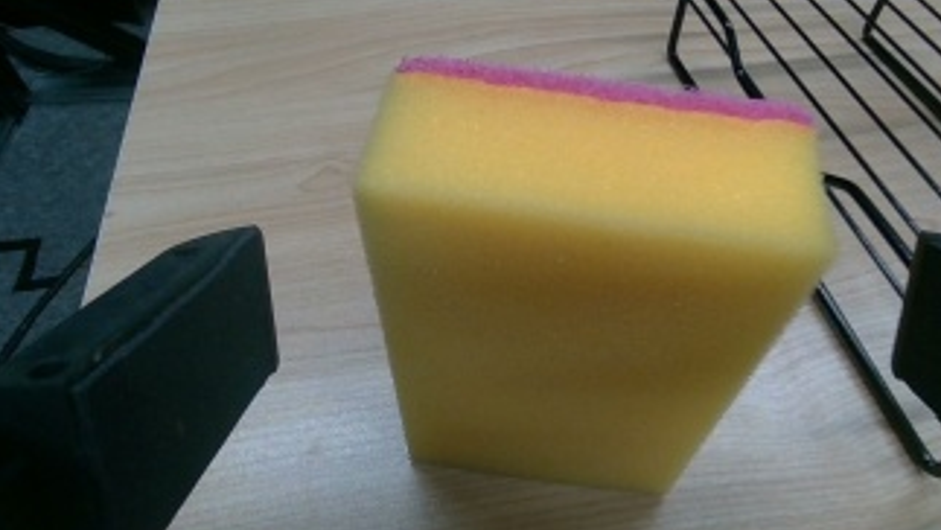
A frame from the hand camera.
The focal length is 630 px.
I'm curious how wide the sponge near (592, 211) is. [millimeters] The sponge near (592, 211): about 67 millimeters.
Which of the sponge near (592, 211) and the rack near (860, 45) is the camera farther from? The rack is further away.
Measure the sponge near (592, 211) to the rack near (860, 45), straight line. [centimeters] That's roughly 28.4 centimeters.
